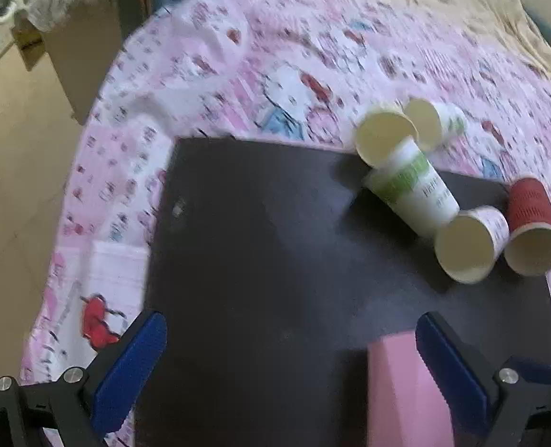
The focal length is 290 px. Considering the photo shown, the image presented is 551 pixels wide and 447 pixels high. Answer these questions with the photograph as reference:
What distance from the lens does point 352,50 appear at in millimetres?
437

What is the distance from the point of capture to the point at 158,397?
0.180 meters

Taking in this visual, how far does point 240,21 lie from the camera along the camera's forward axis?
0.398m

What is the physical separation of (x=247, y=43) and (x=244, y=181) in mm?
272

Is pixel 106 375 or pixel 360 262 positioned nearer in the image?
pixel 106 375

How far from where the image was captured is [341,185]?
0.295m

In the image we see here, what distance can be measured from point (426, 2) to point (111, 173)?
1.119 meters

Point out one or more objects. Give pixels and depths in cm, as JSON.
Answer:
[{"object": "pink cartoon-print sheet", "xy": [289, 66], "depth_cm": 36.5}, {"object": "ribbed red cup", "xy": [529, 213], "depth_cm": 24.8}]

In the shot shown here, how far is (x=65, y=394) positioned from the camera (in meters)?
0.054

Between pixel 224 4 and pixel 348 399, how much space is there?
540 millimetres

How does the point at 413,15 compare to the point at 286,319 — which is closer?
the point at 286,319

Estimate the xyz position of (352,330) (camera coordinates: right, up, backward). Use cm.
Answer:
(6.4, -8.9, -22.8)

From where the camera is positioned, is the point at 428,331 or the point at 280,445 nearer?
the point at 428,331

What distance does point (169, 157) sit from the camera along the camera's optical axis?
0.923 feet

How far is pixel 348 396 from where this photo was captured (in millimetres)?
202

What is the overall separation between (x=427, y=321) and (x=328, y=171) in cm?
22.4

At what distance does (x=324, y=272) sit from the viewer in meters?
0.249

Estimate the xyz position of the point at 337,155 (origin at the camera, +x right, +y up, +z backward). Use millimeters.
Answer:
(67, 75, -313)
